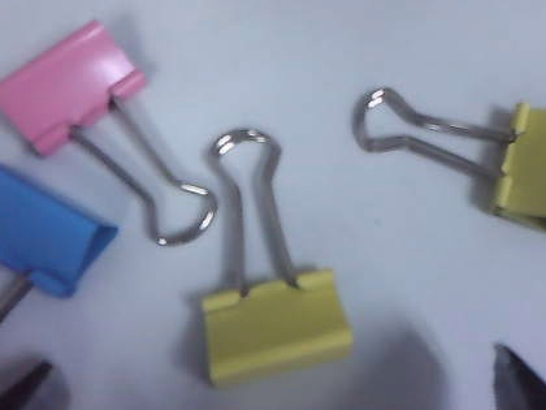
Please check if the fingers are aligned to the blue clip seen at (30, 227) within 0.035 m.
No.
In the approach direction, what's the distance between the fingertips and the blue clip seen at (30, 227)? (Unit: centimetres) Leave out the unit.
2.2
